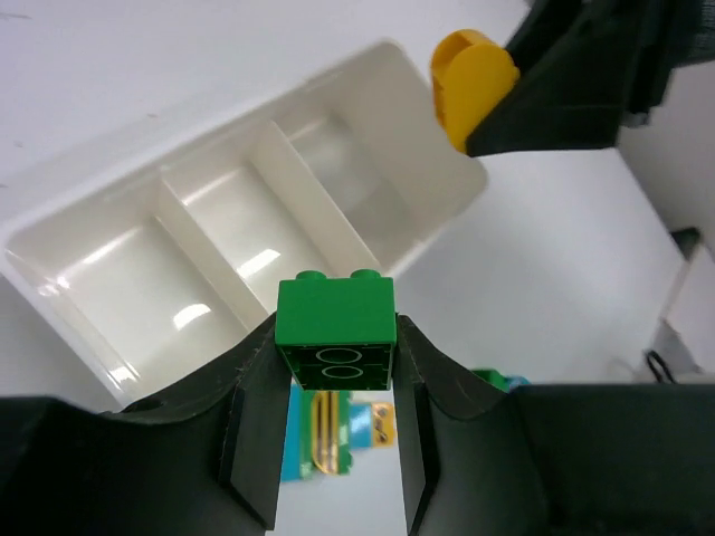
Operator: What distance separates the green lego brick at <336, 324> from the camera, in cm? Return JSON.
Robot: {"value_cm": 12.0}
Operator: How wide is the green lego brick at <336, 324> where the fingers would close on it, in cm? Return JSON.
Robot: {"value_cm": 3.4}
